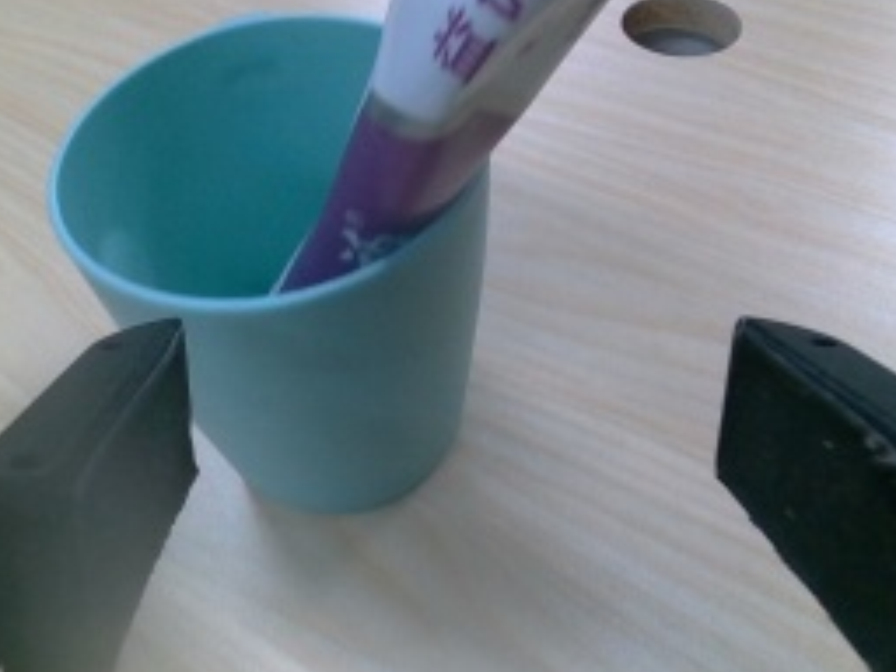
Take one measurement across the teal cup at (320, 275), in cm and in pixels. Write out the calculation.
True size: about 12.0 cm
Endpoints: (160, 57), (449, 449)
Size in the image = sqrt((449 - 160)^2 + (449 - 57)^2) = 487 px
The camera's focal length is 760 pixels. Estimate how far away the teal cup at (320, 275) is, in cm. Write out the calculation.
Depth = focal length * true size / size in the image = 760 * 12.0 / 487 = 18.7 cm
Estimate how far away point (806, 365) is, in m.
0.083
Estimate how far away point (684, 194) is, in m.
0.268
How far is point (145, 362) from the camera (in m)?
0.085
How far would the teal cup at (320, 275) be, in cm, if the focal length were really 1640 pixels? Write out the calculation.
Depth = focal length * true size / size in the image = 1640 * 12.0 / 487 = 40.4 cm
